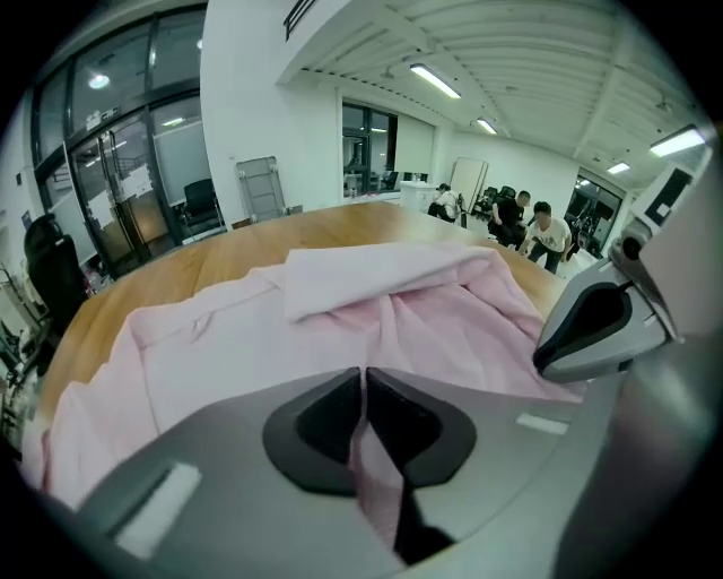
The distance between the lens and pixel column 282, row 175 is 2524 millimetres.
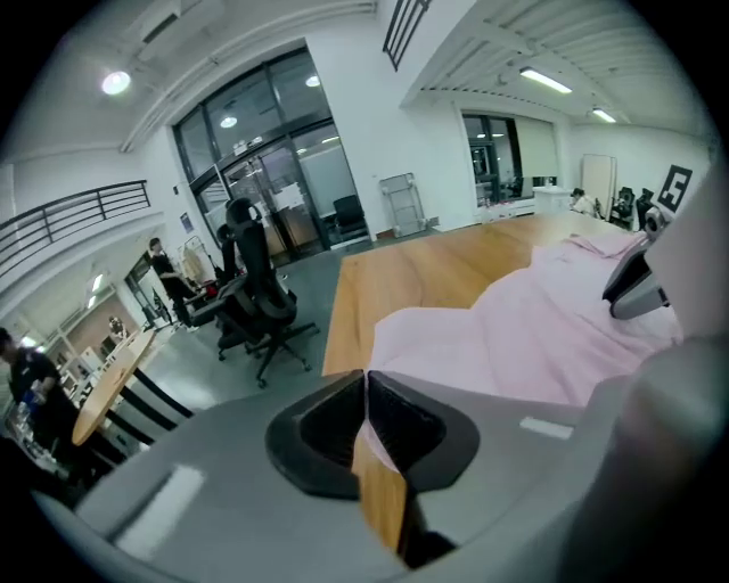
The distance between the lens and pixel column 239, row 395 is 1048 millimetres.
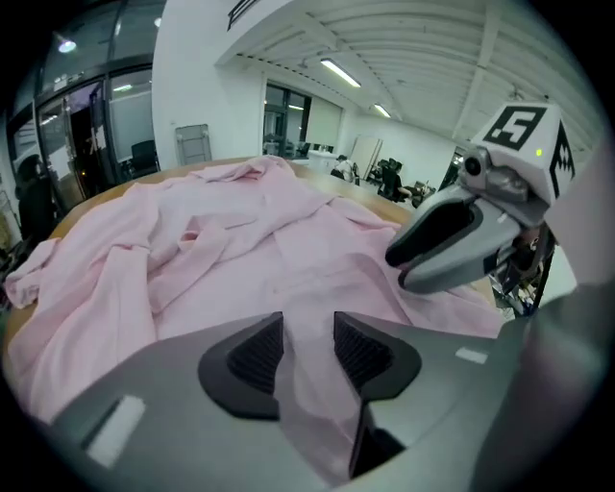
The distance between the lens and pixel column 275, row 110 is 3074 millimetres.
